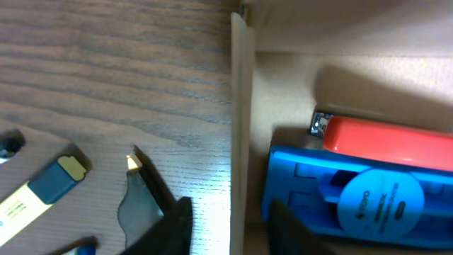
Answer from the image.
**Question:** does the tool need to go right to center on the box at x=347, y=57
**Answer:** yes

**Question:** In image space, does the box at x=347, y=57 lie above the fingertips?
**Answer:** yes

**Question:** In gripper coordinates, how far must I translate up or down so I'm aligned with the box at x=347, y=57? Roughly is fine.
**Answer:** 2 in up

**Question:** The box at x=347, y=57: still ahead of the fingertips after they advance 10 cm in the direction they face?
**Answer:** no

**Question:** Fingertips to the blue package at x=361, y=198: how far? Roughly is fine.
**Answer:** ~4 in

